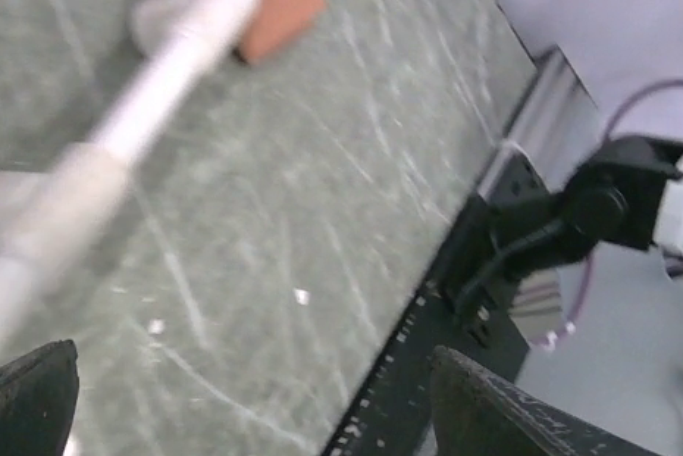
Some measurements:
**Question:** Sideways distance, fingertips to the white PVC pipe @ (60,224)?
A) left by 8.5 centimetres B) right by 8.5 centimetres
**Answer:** A) left by 8.5 centimetres

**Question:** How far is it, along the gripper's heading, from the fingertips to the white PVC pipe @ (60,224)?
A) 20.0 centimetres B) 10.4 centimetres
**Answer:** B) 10.4 centimetres

